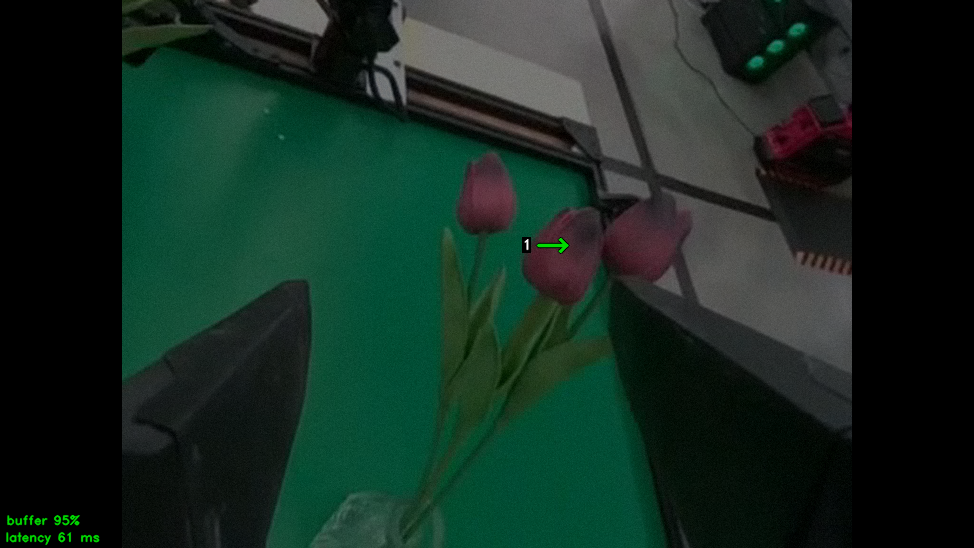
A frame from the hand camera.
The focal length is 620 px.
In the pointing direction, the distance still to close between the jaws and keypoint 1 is eighteen centimetres.
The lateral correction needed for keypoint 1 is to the right.
